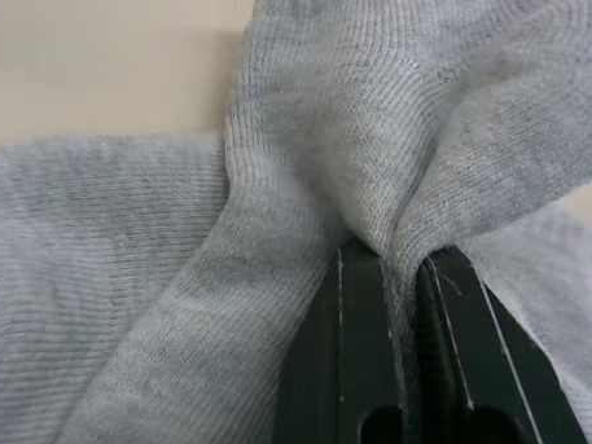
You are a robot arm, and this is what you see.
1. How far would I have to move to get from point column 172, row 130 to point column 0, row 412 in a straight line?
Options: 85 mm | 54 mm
54 mm
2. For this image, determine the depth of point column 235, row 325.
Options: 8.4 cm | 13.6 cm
8.4 cm
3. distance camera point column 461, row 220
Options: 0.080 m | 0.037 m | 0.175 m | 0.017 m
0.080 m
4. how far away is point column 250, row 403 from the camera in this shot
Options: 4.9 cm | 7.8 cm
7.8 cm
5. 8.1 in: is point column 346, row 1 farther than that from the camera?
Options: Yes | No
No
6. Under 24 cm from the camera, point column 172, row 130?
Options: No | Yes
Yes
